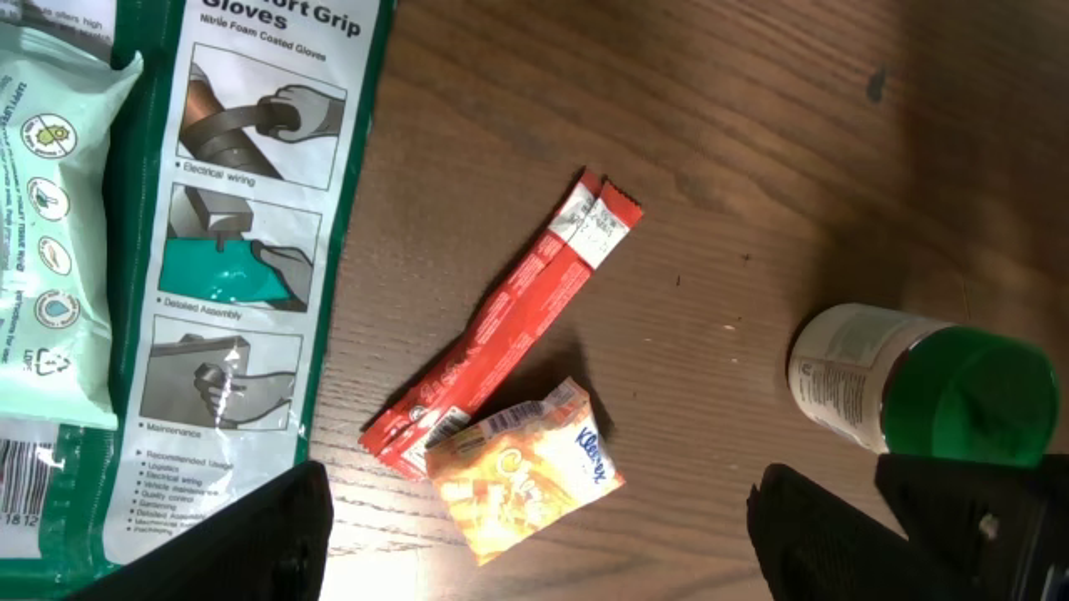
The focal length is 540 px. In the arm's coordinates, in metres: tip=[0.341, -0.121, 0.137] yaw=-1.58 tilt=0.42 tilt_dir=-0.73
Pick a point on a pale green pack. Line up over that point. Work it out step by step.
Pale green pack: at (64, 92)
Going straight down, the gripper lands at: (440, 331)
Gap right in the picture ≈ -0.112 m
Gap up in the picture ≈ 0.083 m
Picture right, in the arm's axes = (cos(yaw), sin(yaw)) = (cos(-1.58), sin(-1.58)) = (-0.009, -1.000)
Picture up, in the arm's axes = (-sin(yaw), cos(yaw)) = (1.000, -0.009)
Move = gap right × picture right + gap up × picture up = -0.112 × (-0.009, -1.000) + 0.083 × (1.000, -0.009) = (0.084, 0.111) m
New position = tip + move = (0.341, -0.121) + (0.084, 0.111) = (0.425, -0.010) m
Distance to move = √(0.084² + 0.111²) = 0.139 m
Already lined up (within 0.02 m)? 0.139 ≥ 0.02, so no
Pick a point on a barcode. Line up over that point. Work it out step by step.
Barcode: at (24, 469)
Going straight down, the gripper lands at: (440, 331)
Gap right in the picture ≈ -0.149 m
Gap up in the picture ≈ -0.041 m
Picture right, in the arm's axes = (cos(yaw), sin(yaw)) = (cos(-1.58), sin(-1.58)) = (-0.009, -1.000)
Picture up, in the arm's axes = (-sin(yaw), cos(yaw)) = (1.000, -0.009)
Move = gap right × picture right + gap up × picture up = -0.149 × (-0.009, -1.000) + (-0.041) × (1.000, -0.009) = (-0.040, 0.149) m
New position = tip + move = (0.341, -0.121) + (-0.040, 0.149) = (0.301, 0.028) m
Distance to move = √((-0.040)² + 0.149²) = 0.154 m
Already lined up (within 0.02 m)? 0.154 ≥ 0.02, so no
